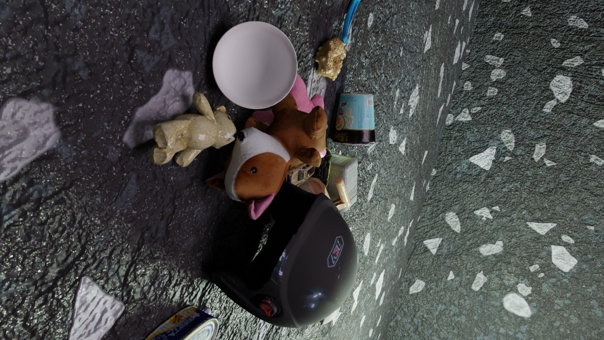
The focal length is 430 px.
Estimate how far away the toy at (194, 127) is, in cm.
56.0
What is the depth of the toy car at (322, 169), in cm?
99.7
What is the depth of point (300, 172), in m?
0.90
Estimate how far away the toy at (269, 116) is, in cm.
78.2
